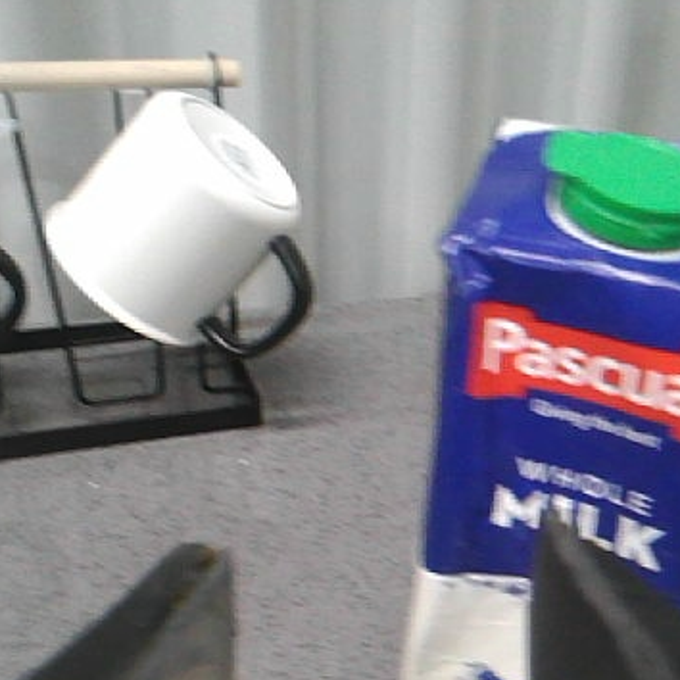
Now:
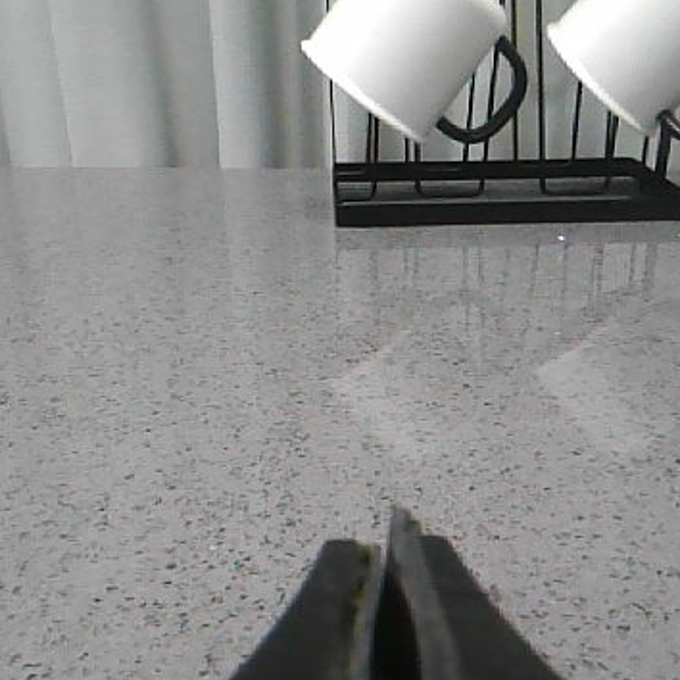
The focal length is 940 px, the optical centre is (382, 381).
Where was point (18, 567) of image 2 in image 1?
out of view
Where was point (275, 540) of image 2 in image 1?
out of view
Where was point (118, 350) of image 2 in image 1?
out of view
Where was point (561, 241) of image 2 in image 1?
[97, 488]
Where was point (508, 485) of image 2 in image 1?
out of view
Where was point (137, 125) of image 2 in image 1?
out of view
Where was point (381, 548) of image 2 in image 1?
out of view
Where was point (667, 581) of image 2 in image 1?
out of view
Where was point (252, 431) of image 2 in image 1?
out of view
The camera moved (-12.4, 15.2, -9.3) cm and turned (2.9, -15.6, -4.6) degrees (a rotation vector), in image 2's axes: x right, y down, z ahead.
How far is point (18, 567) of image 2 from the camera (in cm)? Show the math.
In image 1: out of view, so can't triangulate
Estimated depth ≈ 26.4 cm
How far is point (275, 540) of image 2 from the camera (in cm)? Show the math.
In image 1: out of view, so can't triangulate
Estimated depth ≈ 27.5 cm
